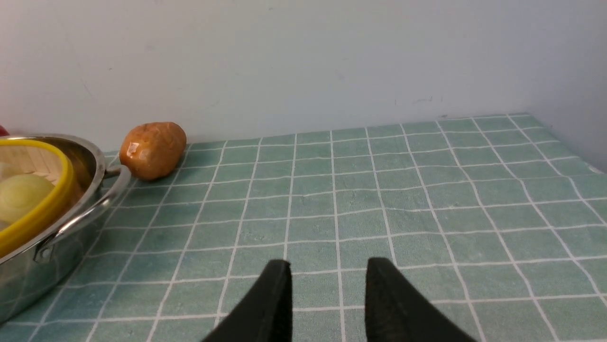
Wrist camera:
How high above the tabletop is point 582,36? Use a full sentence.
Point 582,36 is 9.8 cm above the tabletop.
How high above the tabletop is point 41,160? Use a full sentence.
Point 41,160 is 6.7 cm above the tabletop.
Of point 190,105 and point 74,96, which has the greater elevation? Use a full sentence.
The one that's higher is point 74,96.
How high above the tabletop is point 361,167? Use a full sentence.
Point 361,167 is 0.0 cm above the tabletop.
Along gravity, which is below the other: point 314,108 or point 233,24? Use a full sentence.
The one that's lower is point 314,108.
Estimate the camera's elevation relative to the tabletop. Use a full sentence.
The camera is 25.5 cm above the tabletop.
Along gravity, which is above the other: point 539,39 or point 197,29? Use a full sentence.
Of point 539,39 and point 197,29, point 197,29 is higher.
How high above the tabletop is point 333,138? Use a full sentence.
Point 333,138 is 0.0 cm above the tabletop.
